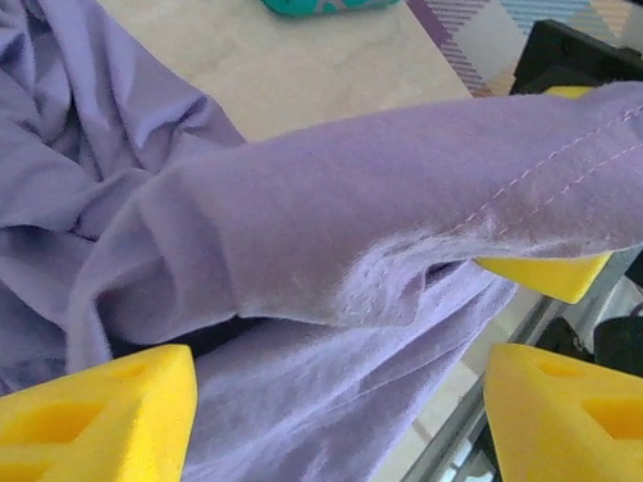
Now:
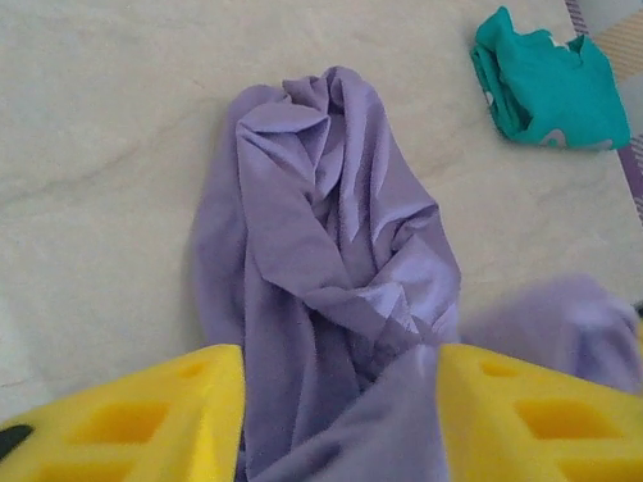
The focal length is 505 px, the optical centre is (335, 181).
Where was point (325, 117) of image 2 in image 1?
[20, 33]
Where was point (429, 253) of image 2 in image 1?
[211, 146]
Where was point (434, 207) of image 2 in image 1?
[205, 100]
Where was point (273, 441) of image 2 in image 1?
hidden
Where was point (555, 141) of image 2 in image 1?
[331, 5]
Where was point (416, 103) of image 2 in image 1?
[163, 3]
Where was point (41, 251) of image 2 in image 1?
out of view
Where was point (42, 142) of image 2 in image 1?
out of view
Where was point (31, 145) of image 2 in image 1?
out of view
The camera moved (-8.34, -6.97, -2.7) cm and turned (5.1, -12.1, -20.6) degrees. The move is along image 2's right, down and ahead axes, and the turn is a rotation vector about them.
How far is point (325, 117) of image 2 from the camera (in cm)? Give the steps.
In image 1: (20, 33)
Lens distortion: small
With the camera's turn undone = (20, 33) rotated by (-5.1, 12.1, 20.6) degrees = (211, 19)
Disparity in x = 211 - 325 = -114 px
Pixels from centre = 211 - 335 = -124 px
Depth = (focal length * move right - pixels from centre * move ahead) / disparity = (505 * (-8.34) - (-124) * (-2.7)) / (-114) = (-4211.7 - 334.8) / (-114) = -4546.5 / (-114) = 39.9 cm
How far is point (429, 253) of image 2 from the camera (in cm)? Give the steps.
In image 1: (211, 146)
Lens distortion: small
With the camera's turn undone = (211, 146) rotated by (-5.1, 12.1, 20.6) degrees = (330, 169)
Disparity in x = 330 - 429 = -99 px
Pixels from centre = 330 - 335 = -5 px
Depth = (focal length * move right - pixels from centre * move ahead) / disparity = (505 * (-8.34) - (-5) * (-2.7)) / (-99) = (-4211.7 - 13.5) / (-99) = -4225.2 / (-99) = 42.7 cm
